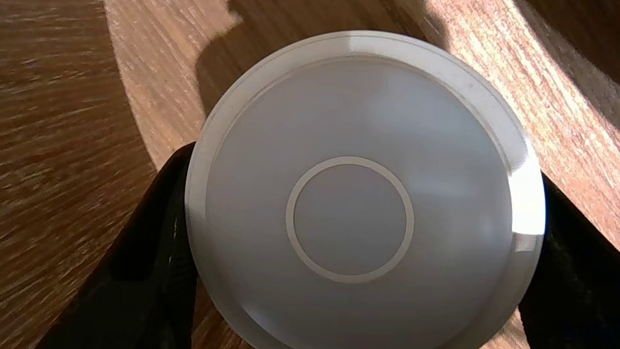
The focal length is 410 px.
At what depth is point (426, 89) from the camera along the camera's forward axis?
8.1 centimetres

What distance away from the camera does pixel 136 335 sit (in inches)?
2.44

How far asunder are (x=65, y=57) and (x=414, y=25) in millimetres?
122

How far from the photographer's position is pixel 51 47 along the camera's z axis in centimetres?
13.6

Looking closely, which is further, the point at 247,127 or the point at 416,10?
the point at 416,10

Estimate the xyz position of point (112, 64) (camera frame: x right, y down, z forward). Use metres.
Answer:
(-0.079, -0.044, 0.160)

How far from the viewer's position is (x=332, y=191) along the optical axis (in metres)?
0.082

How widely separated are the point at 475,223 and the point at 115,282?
0.066 metres

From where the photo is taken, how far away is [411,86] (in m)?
0.081

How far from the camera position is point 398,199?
8.1 cm

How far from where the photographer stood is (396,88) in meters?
0.082

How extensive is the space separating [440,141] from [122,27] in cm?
13.6

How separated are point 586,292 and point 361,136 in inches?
1.86

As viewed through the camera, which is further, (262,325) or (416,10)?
(416,10)

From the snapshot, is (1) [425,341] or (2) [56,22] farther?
(2) [56,22]

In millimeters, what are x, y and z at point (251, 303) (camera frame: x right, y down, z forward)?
(-12, 27, 84)

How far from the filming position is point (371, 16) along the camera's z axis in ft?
0.462

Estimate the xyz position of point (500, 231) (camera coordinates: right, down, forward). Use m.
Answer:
(0.036, 0.011, 0.079)

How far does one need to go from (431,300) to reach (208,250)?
0.046 m

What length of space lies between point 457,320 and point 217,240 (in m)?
0.050

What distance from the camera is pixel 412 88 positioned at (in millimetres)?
81
